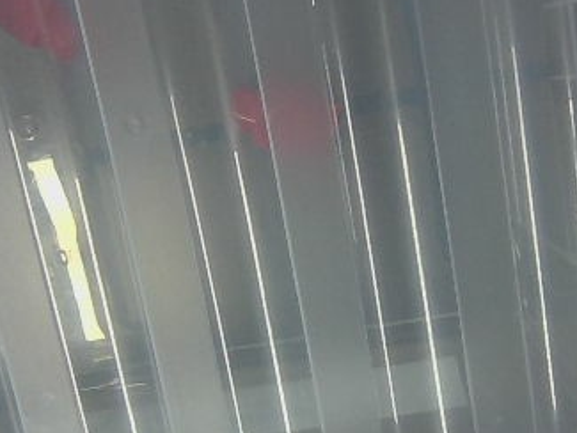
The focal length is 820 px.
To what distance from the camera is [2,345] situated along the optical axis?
1.152ft

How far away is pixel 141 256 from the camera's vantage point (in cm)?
33.3

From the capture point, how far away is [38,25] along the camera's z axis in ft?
1.052

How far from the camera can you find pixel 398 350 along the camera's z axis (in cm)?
32.6

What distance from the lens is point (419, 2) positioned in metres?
0.300

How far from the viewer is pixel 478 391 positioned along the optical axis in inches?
12.77

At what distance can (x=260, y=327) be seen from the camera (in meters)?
0.332

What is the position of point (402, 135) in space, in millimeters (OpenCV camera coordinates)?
(43, -31, 310)

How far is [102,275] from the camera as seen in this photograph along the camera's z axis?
33.8cm

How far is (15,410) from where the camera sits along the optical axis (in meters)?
0.356
